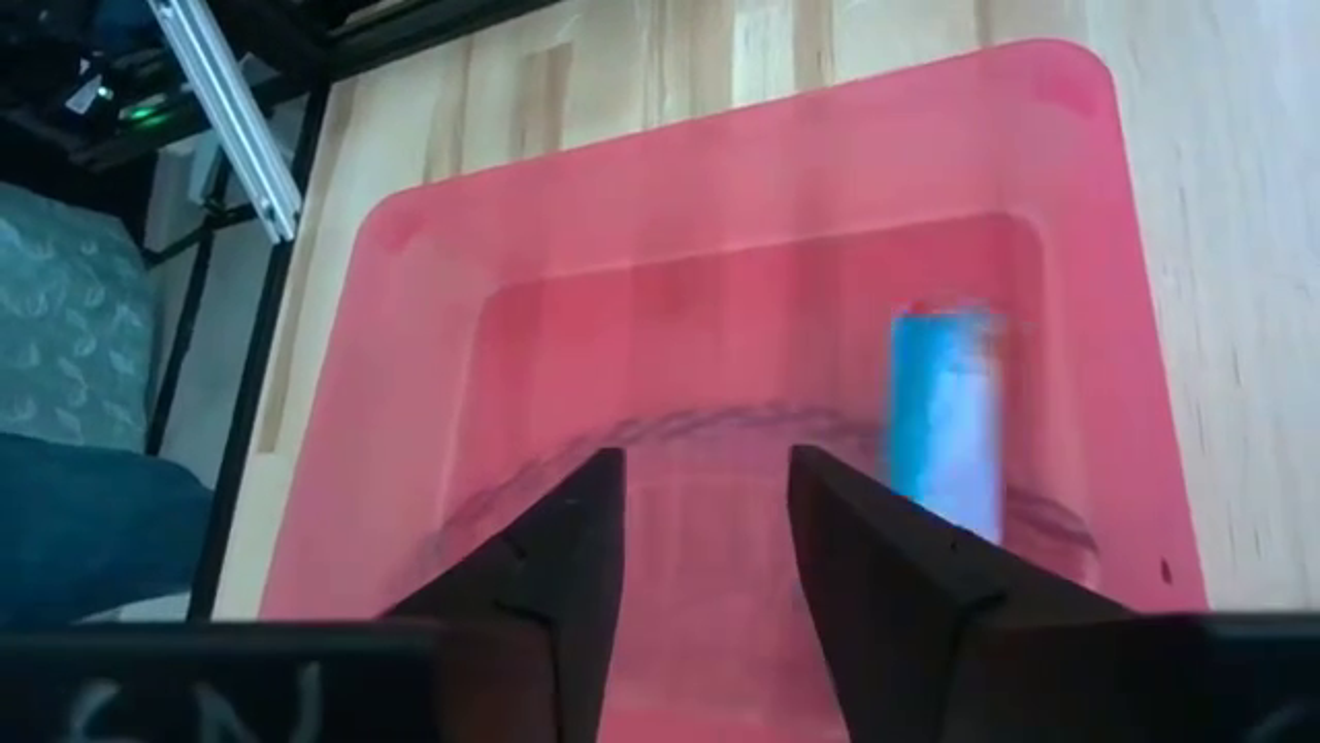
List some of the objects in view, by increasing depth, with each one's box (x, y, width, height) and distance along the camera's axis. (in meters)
1. pink plastic bin: [262, 41, 942, 702]; 0.261 m
2. teal patterned cushion: [0, 184, 155, 266]; 1.786 m

